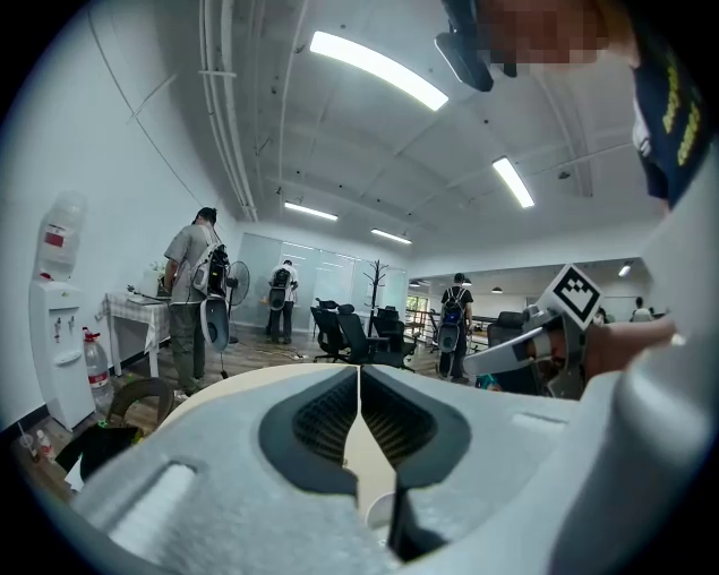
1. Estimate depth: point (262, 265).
4.145 metres
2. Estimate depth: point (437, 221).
4.832 metres
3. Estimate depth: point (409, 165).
2.905 metres
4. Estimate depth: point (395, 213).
4.618 metres
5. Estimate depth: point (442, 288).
5.501 metres
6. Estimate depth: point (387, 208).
4.513 metres
